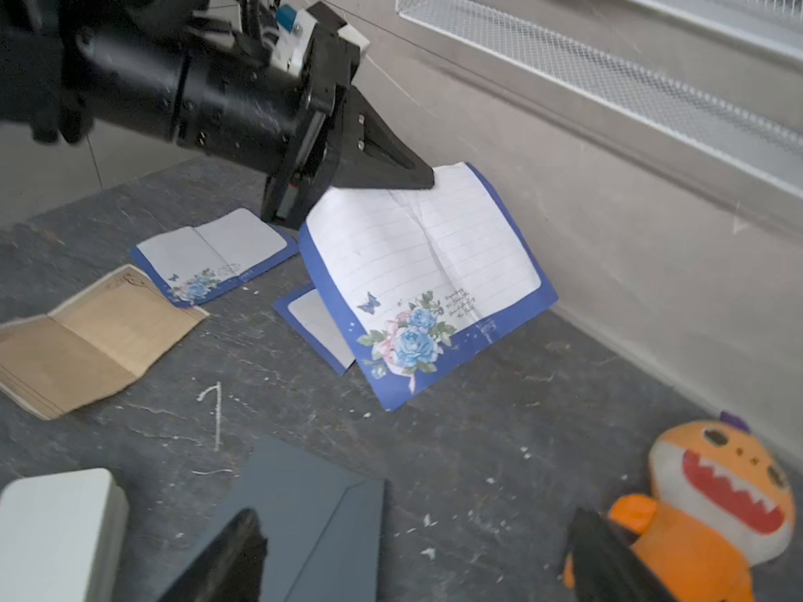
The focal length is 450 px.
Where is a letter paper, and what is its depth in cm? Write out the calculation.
Position in the image: (426, 267)
Endpoints: (373, 189), (474, 356)
Apparent size = sqrt((474 - 373)**2 + (356 - 189)**2) = 195 px
Real size ~ 11.0 cm
Depth = focal length * real size / apparent size = 450 * 11.0 / 195 = 25.4 cm
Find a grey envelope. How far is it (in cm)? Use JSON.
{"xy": [324, 531], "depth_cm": 38.6}
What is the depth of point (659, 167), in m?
0.513
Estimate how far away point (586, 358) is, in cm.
58.7
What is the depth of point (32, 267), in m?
0.511
